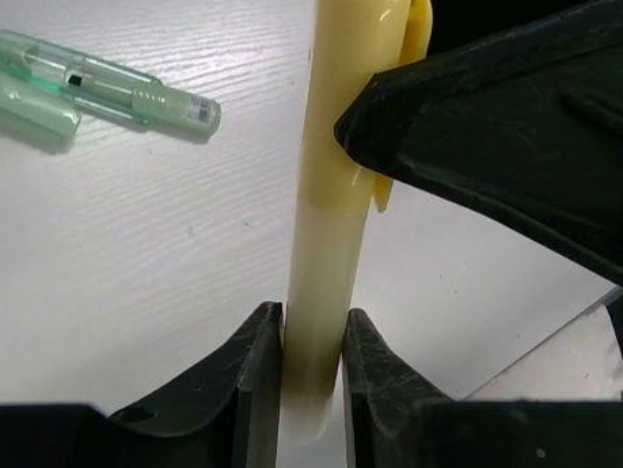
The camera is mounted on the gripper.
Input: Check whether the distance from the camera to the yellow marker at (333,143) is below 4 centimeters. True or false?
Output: false
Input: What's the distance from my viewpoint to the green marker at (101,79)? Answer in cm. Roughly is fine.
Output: I'd estimate 29 centimeters.
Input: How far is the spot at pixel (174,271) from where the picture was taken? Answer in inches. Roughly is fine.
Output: 12 inches or so.
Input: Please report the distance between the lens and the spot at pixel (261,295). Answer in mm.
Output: 326 millimeters or so.
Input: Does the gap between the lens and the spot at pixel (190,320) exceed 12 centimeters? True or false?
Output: true
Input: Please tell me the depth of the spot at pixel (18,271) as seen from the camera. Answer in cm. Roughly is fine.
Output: It's about 27 centimeters away.
